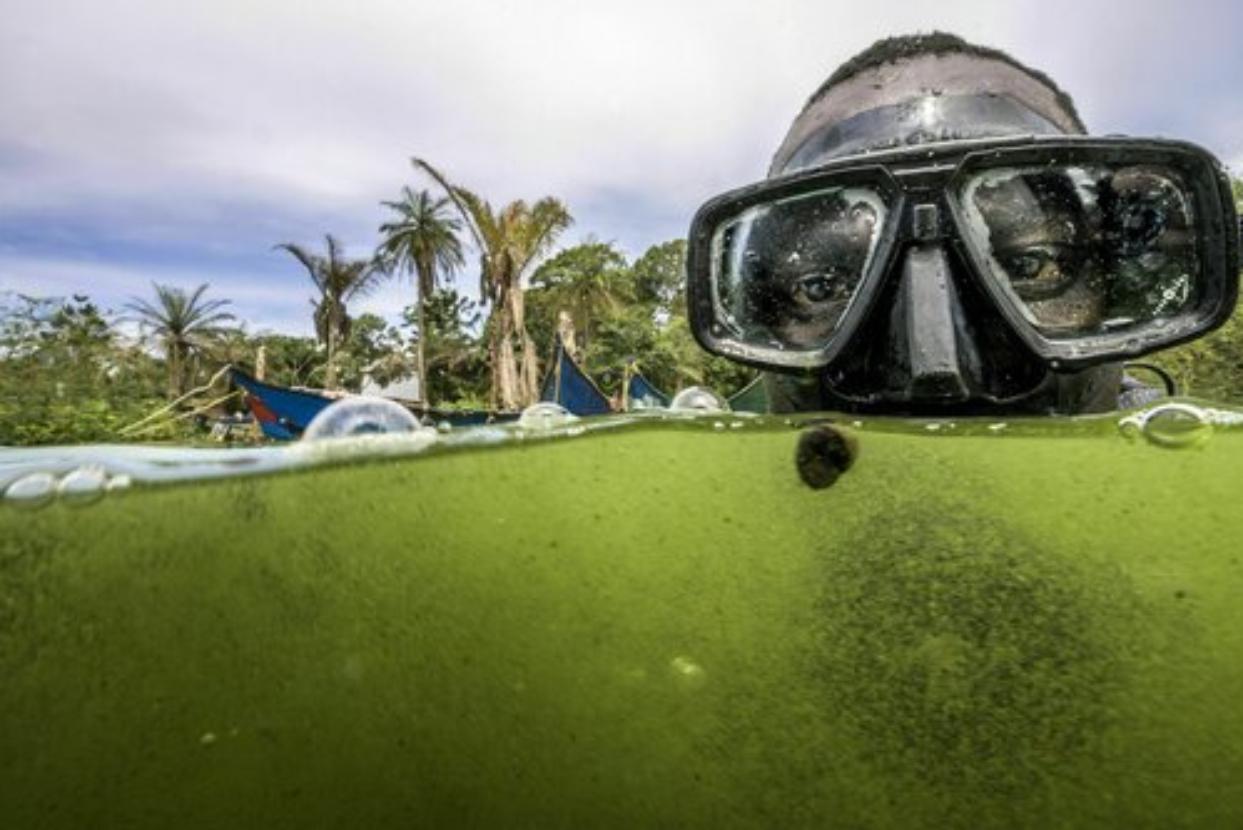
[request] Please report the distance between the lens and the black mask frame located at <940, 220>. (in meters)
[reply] 0.223 metres.
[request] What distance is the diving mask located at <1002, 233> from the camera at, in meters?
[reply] 0.245 metres.
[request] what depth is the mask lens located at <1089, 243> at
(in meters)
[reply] 0.246 metres.
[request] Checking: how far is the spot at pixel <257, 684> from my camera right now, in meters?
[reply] 0.146 metres.
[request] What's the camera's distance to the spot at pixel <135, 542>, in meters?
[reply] 0.153 metres.
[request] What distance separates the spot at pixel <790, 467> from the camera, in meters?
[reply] 0.138 metres.
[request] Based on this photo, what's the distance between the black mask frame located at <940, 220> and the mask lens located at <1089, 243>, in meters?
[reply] 0.060 metres.
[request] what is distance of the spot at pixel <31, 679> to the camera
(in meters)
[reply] 0.143 metres.
